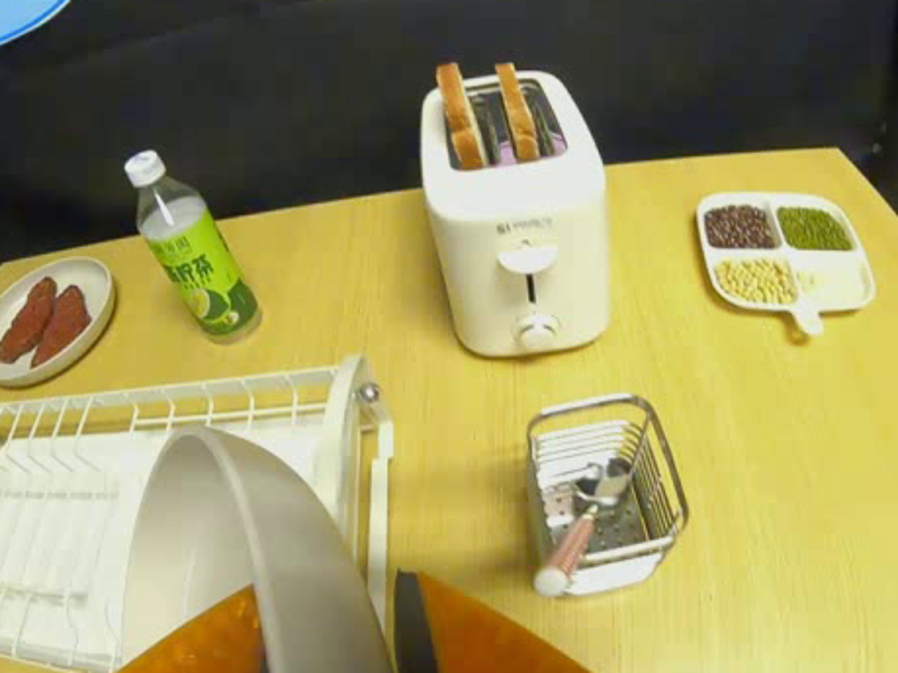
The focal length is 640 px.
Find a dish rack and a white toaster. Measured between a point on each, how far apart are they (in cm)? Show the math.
Dish rack: pixel (2, 580), depth: about 42.4 cm
White toaster: pixel (517, 214), depth: about 37.6 cm
Gap across the image: about 49.6 cm
Depth gap = 42.4 - 37.6 = 4.8 cm
Straight-line distance = sqrt(gap across the image^2 + depth gap^2) = sqrt(49.6^2 + 4.8^2) = 49.8 cm
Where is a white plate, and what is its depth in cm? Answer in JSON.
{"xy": [81, 272], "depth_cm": 69.2}
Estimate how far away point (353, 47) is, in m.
0.624
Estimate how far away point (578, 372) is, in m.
0.456
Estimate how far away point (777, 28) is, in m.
0.575
